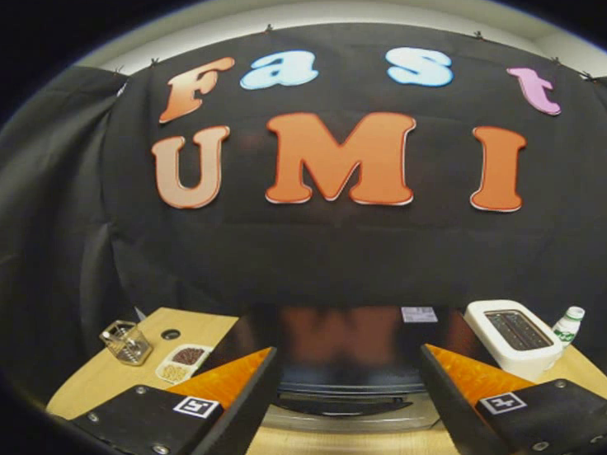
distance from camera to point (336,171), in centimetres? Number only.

64.5

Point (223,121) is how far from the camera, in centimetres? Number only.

68.0

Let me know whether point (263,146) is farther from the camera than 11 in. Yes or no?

yes

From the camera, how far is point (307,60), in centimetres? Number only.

57.8

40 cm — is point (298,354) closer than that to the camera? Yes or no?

yes

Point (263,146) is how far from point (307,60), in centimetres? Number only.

29.4

